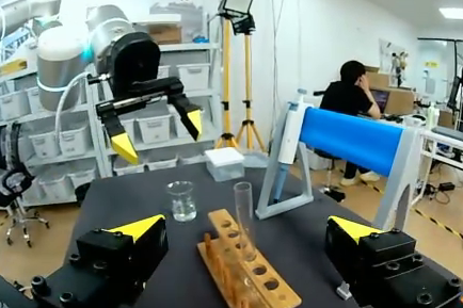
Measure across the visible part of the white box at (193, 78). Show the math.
Real size ≈ 23.7 cm
Edge pixels: (193, 63), (194, 90)
Size in the image = √((194 − 193)² + (90 − 63)²) = 27 px
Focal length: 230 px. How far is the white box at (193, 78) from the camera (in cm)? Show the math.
Distance from the camera = focal length × real size ÷ size in the image = 230 × 23.7 ÷ 27 = 201.9 cm
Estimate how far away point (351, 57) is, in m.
3.26
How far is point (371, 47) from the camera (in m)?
3.42
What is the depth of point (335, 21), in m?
2.97
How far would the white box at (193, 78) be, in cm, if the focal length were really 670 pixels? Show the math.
Distance from the camera = focal length × real size ÷ size in the image = 670 × 23.7 ÷ 27 = 588.1 cm
